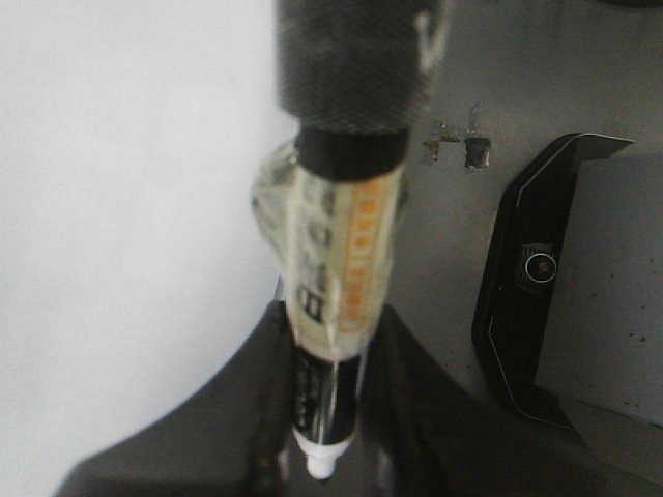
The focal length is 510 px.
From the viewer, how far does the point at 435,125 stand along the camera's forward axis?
104.8 centimetres

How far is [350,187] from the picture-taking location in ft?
0.259

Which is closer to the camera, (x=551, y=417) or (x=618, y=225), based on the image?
(x=618, y=225)

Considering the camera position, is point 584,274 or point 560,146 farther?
point 560,146

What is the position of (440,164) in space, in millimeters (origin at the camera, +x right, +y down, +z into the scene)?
(222, -126, 1040)

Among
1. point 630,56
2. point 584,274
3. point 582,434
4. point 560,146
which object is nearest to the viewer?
point 584,274

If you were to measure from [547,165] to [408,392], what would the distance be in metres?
0.913

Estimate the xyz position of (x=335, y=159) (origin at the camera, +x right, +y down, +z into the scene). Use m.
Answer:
(0.000, -0.010, 0.076)

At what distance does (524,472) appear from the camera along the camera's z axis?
0.204 feet

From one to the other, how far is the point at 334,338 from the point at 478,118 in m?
1.010

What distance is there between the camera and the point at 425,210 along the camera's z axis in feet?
3.405

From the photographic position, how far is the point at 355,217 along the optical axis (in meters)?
0.084

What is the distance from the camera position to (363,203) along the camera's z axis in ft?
0.269

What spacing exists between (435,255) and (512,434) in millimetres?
974

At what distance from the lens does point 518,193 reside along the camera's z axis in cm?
93.6

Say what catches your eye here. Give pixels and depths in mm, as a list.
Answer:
- round knob (540, 268): 842 mm
- marker (337, 300): 95 mm

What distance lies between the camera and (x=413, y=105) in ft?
0.227

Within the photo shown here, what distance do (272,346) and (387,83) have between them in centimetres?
5.5
